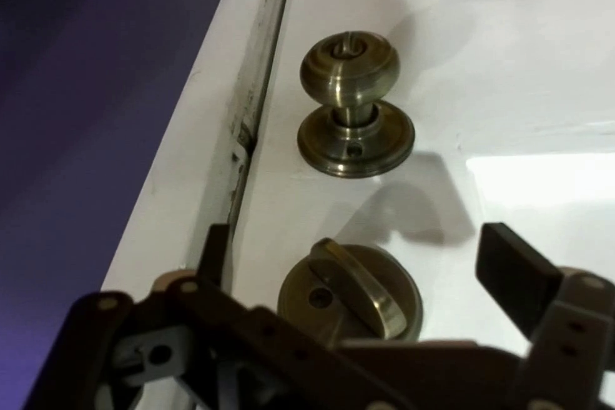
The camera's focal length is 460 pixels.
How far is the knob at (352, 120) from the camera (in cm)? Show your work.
True size ≈ 7.7 cm
Opposite edges: (334, 35), (364, 176)
Apparent size = sqrt((364 - 334)^2 + (176 - 35)^2) = 144 px
Depth = focal length * true size / apparent size = 460 * 7.7 / 144 = 24.6 cm
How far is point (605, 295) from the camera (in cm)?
10.8
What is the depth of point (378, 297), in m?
0.177
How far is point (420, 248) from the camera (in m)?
0.219
